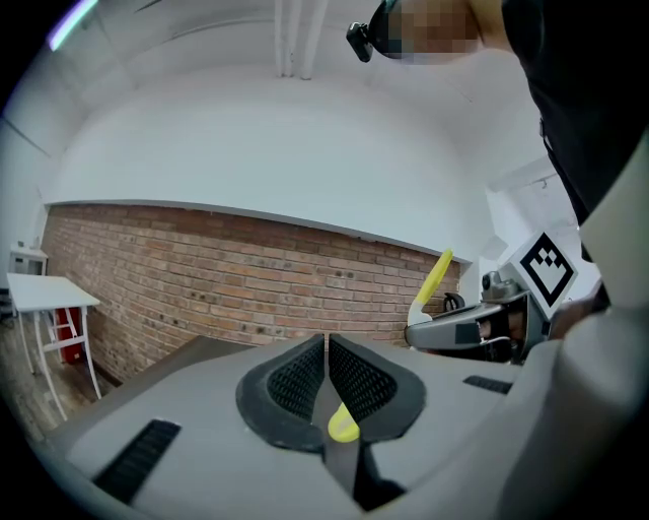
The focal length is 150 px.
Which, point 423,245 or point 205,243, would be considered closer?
point 205,243

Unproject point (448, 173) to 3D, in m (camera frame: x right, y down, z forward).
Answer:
(1.111, -0.777, 1.039)

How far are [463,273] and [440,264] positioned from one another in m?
1.427

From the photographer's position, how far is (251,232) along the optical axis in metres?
0.776

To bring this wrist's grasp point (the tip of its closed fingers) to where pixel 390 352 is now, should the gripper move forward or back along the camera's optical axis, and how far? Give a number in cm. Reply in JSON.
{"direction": "back", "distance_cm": 4.0}

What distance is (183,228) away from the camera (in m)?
0.682

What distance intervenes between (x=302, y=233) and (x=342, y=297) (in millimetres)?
423

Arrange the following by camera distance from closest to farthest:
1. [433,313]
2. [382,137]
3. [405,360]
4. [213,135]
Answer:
[405,360] < [213,135] < [382,137] < [433,313]

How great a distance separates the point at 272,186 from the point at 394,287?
928mm

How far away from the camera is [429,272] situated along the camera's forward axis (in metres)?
1.019

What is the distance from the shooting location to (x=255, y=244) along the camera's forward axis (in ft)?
2.539

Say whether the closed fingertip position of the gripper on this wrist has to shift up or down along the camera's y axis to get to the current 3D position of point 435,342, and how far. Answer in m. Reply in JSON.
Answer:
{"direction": "down", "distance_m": 0.028}

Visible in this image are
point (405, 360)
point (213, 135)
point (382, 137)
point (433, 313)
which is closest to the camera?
point (405, 360)

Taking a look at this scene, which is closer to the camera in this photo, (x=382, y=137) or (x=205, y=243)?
(x=205, y=243)

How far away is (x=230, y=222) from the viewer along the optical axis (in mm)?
753

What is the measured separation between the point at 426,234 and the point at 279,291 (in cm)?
96.6

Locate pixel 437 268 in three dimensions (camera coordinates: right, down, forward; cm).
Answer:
(12.8, 1.0, 15.1)

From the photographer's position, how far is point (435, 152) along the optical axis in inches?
40.44

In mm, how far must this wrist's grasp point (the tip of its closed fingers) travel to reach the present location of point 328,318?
753

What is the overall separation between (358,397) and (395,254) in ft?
3.310

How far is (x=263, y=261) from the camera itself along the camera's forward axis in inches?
30.45

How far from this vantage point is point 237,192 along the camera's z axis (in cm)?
64.6

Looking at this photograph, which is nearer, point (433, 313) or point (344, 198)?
point (344, 198)

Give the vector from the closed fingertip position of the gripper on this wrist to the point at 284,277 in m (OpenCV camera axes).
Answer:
(-0.220, 0.042, 0.678)

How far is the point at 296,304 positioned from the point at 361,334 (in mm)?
427

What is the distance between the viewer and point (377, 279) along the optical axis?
90.9 centimetres

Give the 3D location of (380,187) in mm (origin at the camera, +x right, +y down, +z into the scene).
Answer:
(333, -430, 829)
